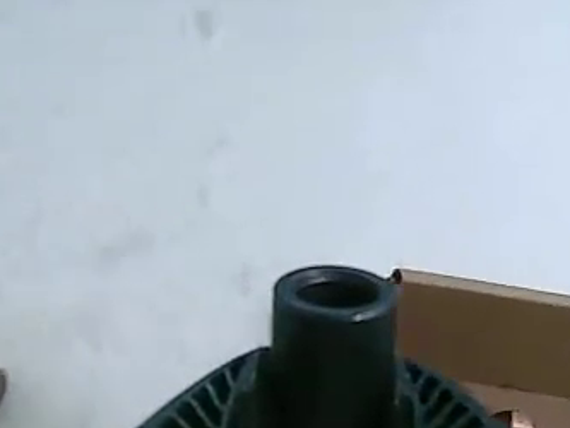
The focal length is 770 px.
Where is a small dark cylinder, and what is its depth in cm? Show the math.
Position in the image: (327, 377)
Edge pixels: (265, 392), (392, 394)
Span in pixels = sqrt((392 - 265)**2 + (394 - 392)**2) = 127 px
Real span ~ 2.2 cm
Depth = focal length * real span / span in pixels = 770 * 2.2 / 127 = 13.3 cm
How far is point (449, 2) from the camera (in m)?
0.45
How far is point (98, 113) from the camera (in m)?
0.33
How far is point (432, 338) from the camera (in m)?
0.27
